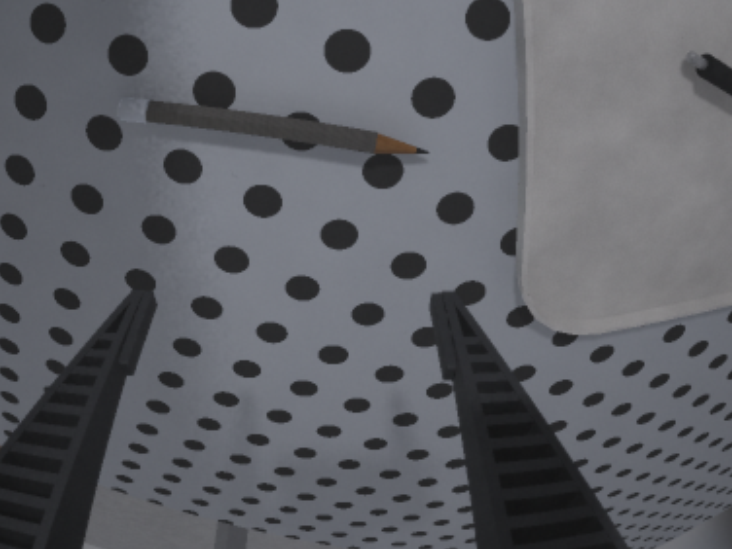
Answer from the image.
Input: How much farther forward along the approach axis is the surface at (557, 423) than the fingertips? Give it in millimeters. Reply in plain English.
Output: The axial distance from the jaws to the surface at (557, 423) is 112 mm.
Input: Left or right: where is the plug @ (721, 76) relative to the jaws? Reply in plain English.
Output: The side of the gripper that the plug @ (721, 76) is on is the right.
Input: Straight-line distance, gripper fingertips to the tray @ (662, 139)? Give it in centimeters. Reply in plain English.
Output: From the end effector fingertips to the tray @ (662, 139) it is 20 cm.
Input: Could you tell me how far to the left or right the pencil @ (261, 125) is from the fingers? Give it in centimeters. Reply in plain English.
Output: Lining my fingers up with the pencil @ (261, 125) takes a sideways move of 2 cm left.
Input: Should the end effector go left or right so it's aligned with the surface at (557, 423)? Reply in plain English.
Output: To reach the surface at (557, 423), the hand has to go right.
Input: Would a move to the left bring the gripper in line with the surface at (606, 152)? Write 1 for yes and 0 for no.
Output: 0
